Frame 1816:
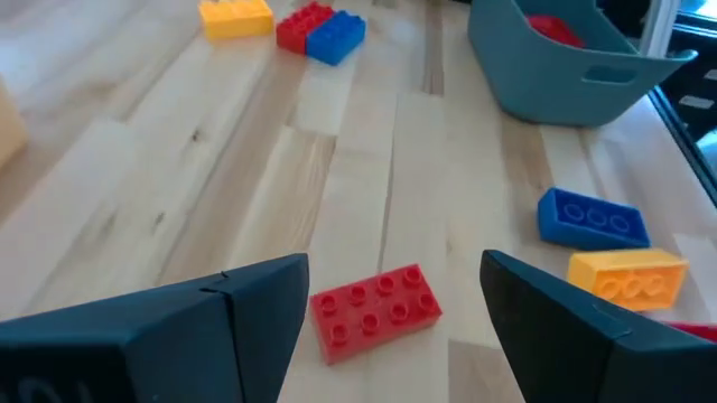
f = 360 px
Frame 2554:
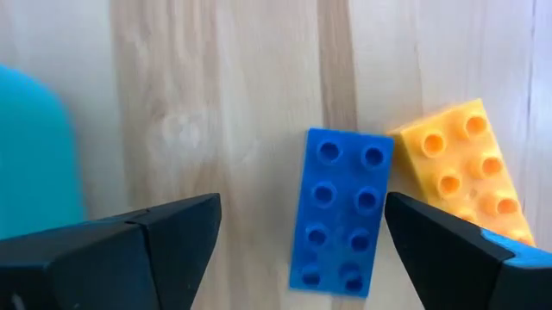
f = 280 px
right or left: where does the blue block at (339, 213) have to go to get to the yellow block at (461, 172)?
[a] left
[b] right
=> b
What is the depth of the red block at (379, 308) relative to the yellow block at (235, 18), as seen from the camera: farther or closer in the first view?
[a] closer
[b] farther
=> a
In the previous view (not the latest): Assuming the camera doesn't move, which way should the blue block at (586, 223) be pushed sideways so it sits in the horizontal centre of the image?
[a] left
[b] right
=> a
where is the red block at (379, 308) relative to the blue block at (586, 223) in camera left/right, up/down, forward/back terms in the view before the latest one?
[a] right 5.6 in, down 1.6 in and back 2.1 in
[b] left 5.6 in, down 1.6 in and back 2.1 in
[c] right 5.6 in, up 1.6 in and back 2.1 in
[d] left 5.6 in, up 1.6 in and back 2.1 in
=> b
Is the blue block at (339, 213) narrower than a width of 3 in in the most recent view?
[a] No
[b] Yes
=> b
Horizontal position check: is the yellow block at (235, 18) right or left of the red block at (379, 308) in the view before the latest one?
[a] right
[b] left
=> b
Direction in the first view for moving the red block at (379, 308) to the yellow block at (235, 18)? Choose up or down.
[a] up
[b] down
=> a
